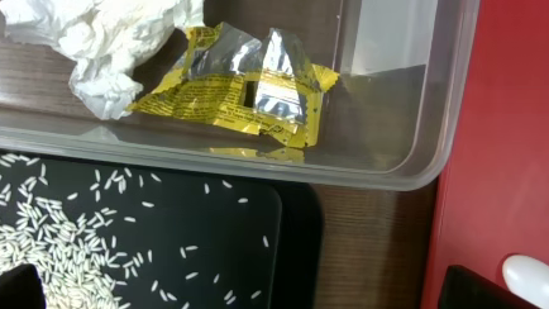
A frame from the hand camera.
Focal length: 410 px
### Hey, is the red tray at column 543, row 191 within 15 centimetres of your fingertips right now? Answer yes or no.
no

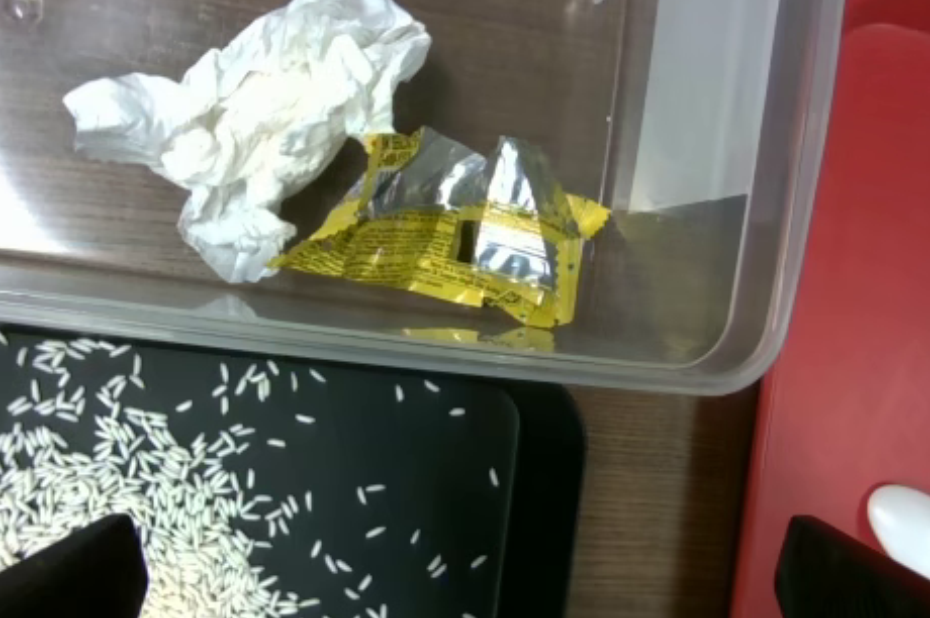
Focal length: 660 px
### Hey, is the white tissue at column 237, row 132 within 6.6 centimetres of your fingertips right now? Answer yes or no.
no

